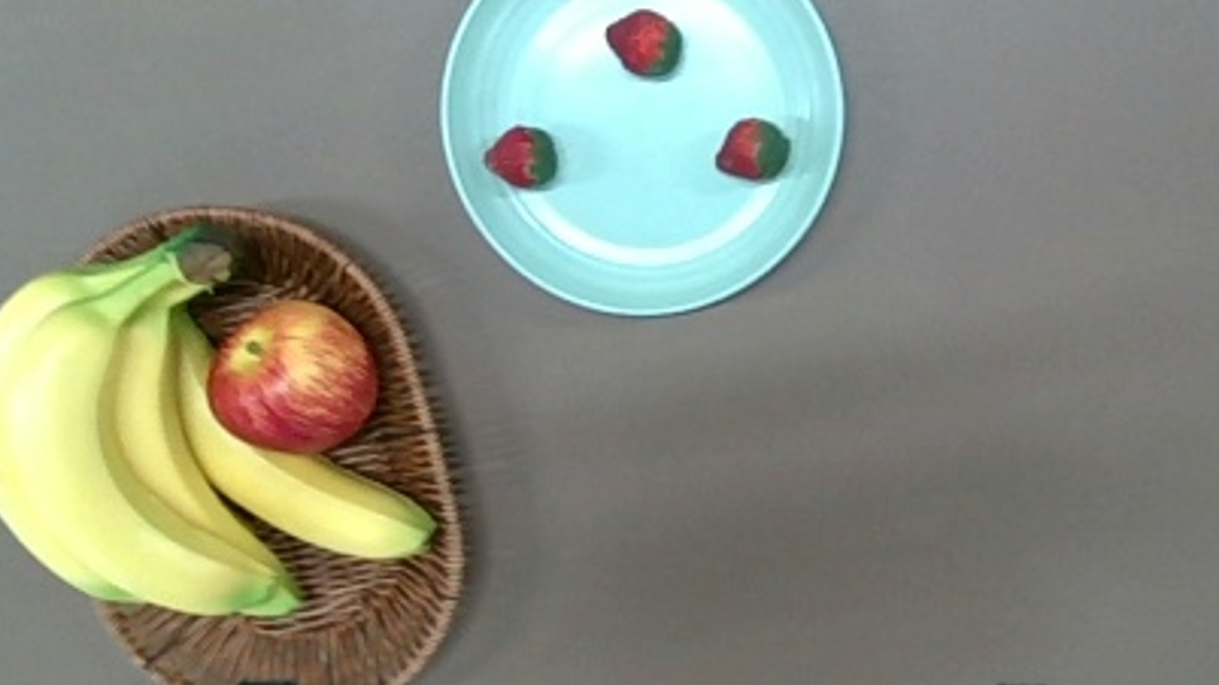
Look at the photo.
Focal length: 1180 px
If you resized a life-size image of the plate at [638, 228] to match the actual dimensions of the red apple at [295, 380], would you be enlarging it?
no
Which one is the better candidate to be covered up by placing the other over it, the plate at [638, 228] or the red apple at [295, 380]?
the red apple
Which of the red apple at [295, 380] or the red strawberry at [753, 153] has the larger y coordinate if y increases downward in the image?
the red apple
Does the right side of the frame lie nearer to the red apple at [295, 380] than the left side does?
no
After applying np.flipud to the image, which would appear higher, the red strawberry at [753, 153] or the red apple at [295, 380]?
the red apple
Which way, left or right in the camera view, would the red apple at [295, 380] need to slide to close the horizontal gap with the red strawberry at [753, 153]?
right
